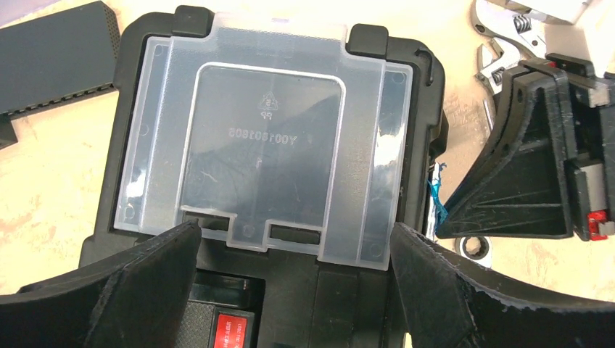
### Point 233,162 to point 248,68, how far?
A. 2 inches
B. 1 inch
C. 3 inches
A

### how far past point 228,131 is point 500,64, depth-wise
A. 3 inches
B. 7 inches
B

### How much distance lies between point 228,131 and point 383,216, point to point?
A. 3 inches
B. 7 inches
C. 14 inches
D. 27 inches
A

### What distance separates point 248,68 from the camera?
A. 6 inches
B. 11 inches
A

### How far are point 500,64 and point 571,190 from each other?
A. 31 inches
B. 5 inches
C. 9 inches
D. 17 inches
C

### How far away does point 383,216 sit from the point where this was shot?
A. 6 inches
B. 4 inches
A

### Please tell me the depth of point 233,162 as seen from the camera.
A. 3 inches
B. 6 inches
B

### How far does the camera sit from point 571,190?
A. 14 inches
B. 7 inches
B

